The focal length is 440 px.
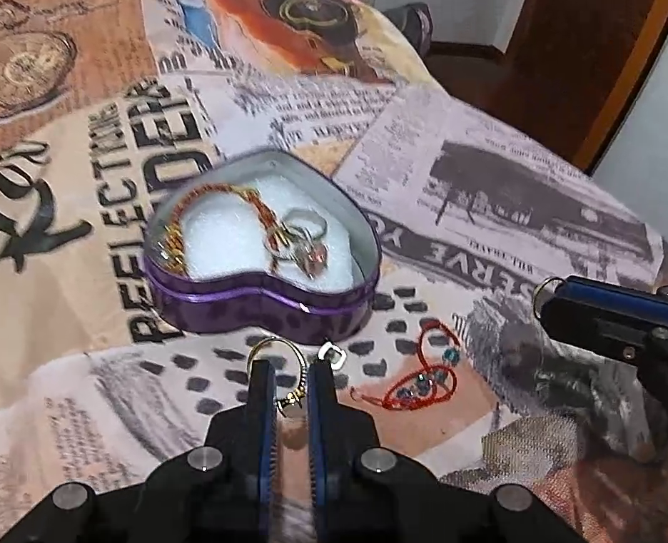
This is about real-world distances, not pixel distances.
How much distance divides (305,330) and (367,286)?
31 millimetres

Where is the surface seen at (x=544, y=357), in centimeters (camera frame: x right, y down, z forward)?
(10.4, 4.2, 19.5)

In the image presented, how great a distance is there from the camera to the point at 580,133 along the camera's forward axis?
1.689m

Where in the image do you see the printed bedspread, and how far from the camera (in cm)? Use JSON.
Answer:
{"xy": [8, 305], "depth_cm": 16.3}

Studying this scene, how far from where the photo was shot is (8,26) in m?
0.379

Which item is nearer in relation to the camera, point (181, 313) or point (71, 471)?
point (71, 471)

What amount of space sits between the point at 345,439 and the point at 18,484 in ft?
0.407

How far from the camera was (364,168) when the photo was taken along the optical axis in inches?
10.84

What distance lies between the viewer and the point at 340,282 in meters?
0.181

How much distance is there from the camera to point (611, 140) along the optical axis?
1.032 m

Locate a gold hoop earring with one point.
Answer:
[283, 351]

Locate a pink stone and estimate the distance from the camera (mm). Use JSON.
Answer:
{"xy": [314, 259], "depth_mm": 188}

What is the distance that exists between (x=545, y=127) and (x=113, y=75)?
177.9 cm

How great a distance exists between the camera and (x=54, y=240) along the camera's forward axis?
0.186 meters

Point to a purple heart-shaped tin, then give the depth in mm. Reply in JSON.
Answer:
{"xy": [223, 305], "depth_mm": 169}

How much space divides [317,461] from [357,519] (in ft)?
0.054

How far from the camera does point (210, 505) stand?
0.069 m

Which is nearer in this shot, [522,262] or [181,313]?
[181,313]

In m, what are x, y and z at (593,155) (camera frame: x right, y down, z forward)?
(0.756, -0.328, 1.075)

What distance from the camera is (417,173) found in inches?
11.20

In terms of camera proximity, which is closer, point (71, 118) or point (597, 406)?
point (597, 406)

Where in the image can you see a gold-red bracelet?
[215,205]
